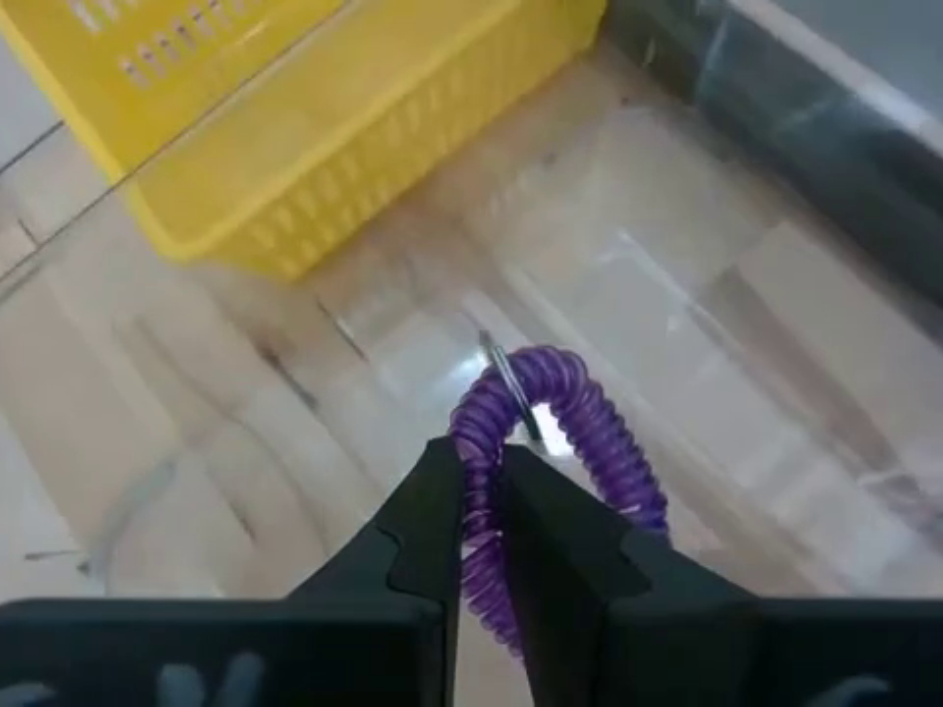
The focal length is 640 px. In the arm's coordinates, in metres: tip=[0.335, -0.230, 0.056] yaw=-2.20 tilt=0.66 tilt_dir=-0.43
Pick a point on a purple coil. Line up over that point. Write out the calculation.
Purple coil: at (488, 431)
Spot straight below the gripper: (494, 496)
Error right in the image ~ 0.001 m
Error up in the image ~ 0.005 m
Image right, in the arm's axes = (cos(yaw), sin(yaw)) = (cos(-2.20), sin(-2.20)) = (-0.589, -0.808)
Image up, in the arm's axes = (-sin(yaw), cos(yaw)) = (0.808, -0.589)
Move = error right * image right + error up * image up = 0.001 * (-0.589, -0.808) + 0.005 * (0.808, -0.589) = (0.003, -0.004) m
New position = tip + move = (0.335, -0.230) + (0.003, -0.004) = (0.338, -0.234) m
Distance to move = sqrt(0.003**2 + (-0.004)**2) = 0.005 m
Lined up before the move (within 0.02 m)? 0.005 < 0.02, so yes
